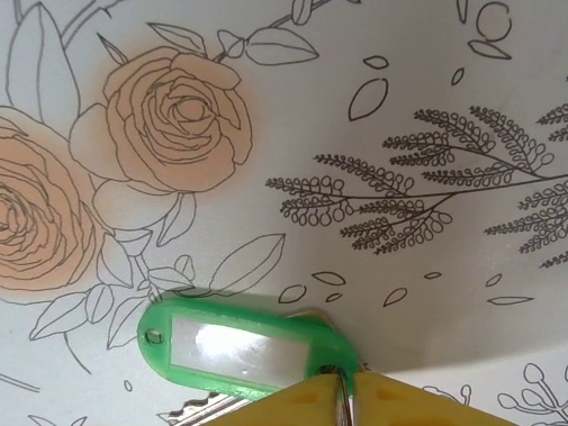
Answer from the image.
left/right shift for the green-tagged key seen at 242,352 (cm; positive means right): -2.3
